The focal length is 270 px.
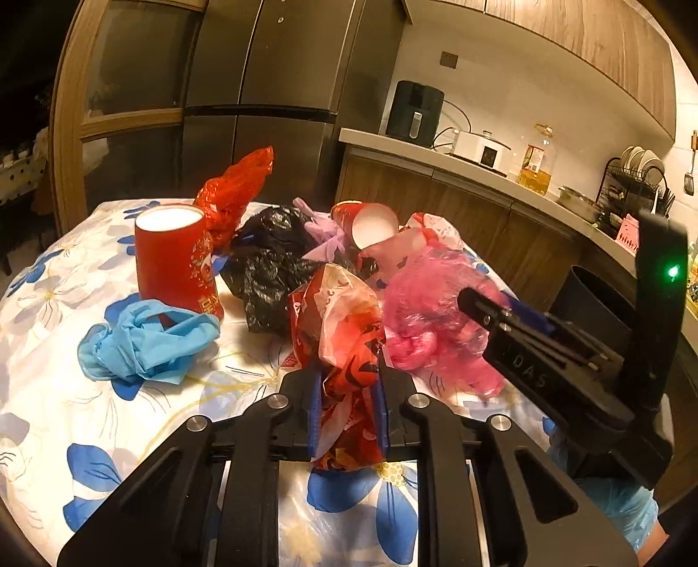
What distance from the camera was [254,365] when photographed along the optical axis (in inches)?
6.74

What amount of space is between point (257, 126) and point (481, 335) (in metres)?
0.934

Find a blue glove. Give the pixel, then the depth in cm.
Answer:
(144,345), 11.5 cm

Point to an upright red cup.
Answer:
(175, 262)

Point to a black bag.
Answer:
(271,271)

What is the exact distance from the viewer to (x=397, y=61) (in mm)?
1039

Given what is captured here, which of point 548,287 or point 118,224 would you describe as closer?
point 118,224

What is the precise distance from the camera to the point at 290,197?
2.876 feet

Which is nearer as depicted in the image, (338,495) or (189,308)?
(338,495)

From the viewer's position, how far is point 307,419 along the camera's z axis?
0.242 ft

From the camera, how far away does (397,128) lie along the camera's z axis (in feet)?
3.327

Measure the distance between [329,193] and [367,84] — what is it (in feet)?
1.643

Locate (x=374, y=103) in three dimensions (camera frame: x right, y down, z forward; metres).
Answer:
(0.125, -0.827, 1.023)

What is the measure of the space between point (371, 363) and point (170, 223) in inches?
5.72

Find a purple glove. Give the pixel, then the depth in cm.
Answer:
(325, 236), 27.1 cm

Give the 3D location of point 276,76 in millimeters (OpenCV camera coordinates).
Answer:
(-233, -687, 669)

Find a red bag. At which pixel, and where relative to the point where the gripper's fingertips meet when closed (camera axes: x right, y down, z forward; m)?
(236,192), offset (-0.112, -0.128, 0.114)

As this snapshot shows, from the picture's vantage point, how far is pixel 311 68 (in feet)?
2.068

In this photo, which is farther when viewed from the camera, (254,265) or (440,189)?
(440,189)

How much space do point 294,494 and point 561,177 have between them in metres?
1.646

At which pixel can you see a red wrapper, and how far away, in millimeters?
(345, 332), 102 millimeters

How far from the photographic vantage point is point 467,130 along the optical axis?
3.612 feet

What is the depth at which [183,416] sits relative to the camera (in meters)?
0.121
